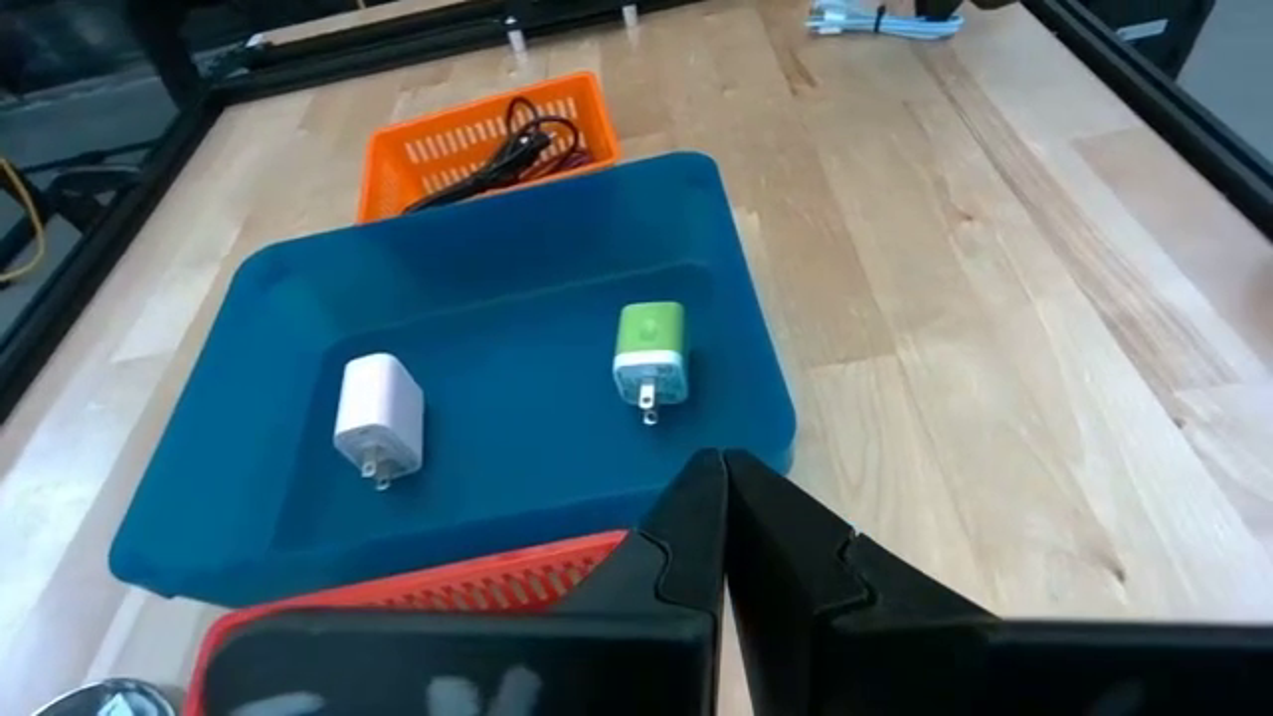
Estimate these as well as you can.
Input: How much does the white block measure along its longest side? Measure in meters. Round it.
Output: 0.06
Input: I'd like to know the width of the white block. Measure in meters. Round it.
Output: 0.04
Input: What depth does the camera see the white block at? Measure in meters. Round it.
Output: 0.28
